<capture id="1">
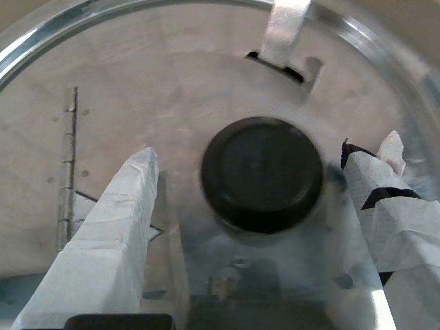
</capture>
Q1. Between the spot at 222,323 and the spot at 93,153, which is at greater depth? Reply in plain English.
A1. Comparing the spot at 93,153 and the spot at 222,323, the more distant object is the spot at 93,153.

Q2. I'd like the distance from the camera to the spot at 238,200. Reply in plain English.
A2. From the lens, the spot at 238,200 is about 118 millimeters away.

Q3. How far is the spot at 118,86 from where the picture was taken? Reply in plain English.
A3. From the look of it, the spot at 118,86 is 146 millimeters from the camera.

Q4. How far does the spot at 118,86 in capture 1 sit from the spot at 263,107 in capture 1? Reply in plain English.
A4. The distance from the spot at 263,107 in capture 1 to the spot at 118,86 in capture 1 is 65 millimeters.

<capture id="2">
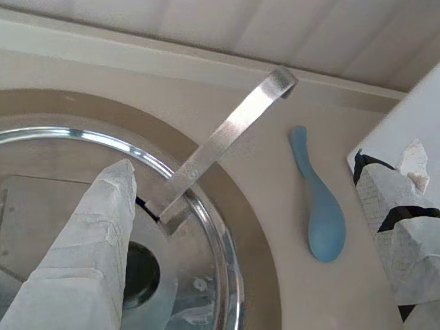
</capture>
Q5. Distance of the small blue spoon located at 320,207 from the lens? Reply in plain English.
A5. From where the picture was taken, the small blue spoon located at 320,207 is about 362 millimeters away.

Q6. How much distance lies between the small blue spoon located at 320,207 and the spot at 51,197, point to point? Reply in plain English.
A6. The straight-line distance between the small blue spoon located at 320,207 and the spot at 51,197 is 237 millimeters.

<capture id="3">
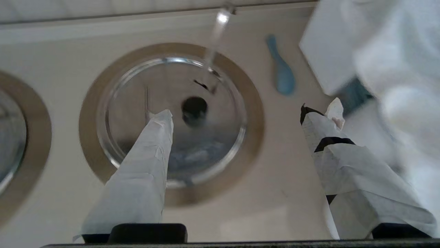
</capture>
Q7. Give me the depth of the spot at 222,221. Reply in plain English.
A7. In camera coordinates, the spot at 222,221 has a depth of 332 millimeters.

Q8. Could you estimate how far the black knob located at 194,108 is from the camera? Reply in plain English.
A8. The camera is separated from the black knob located at 194,108 by 381 millimeters.

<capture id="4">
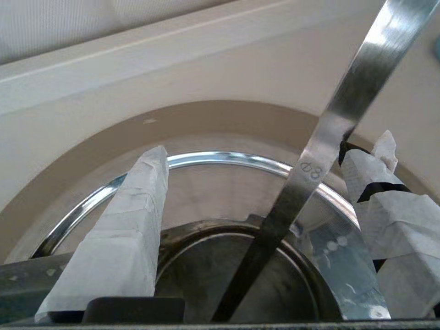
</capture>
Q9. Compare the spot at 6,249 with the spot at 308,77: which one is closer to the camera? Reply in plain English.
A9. Of the spot at 6,249 and the spot at 308,77, the shallower in depth is the spot at 6,249.

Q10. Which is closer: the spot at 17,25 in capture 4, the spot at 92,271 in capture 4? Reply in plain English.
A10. Looking at the spot at 17,25 in capture 4 and the spot at 92,271 in capture 4, what sits nearer the lens is the spot at 92,271 in capture 4.

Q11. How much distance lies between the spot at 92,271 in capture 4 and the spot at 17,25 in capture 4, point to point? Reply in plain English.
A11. The real-world distance between the spot at 92,271 in capture 4 and the spot at 17,25 in capture 4 is approximately 204 millimeters.

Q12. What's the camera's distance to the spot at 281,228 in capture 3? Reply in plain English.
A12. Along the camera's viewing axis, the spot at 281,228 in capture 3 is 335 millimeters out.

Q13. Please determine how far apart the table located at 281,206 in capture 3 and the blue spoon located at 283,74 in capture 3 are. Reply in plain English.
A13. The 3D distance between the table located at 281,206 in capture 3 and the blue spoon located at 283,74 in capture 3 comes to 247 millimeters.

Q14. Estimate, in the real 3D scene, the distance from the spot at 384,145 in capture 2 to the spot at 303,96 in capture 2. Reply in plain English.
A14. The Euclidean distance from the spot at 384,145 in capture 2 to the spot at 303,96 in capture 2 measures 111 millimeters.

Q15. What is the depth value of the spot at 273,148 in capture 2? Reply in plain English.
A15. Along the camera's viewing axis, the spot at 273,148 in capture 2 is 386 millimeters out.

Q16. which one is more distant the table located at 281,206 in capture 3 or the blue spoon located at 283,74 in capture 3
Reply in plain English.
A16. Out of the table located at 281,206 in capture 3 and the blue spoon located at 283,74 in capture 3, the one further from the camera is the blue spoon.

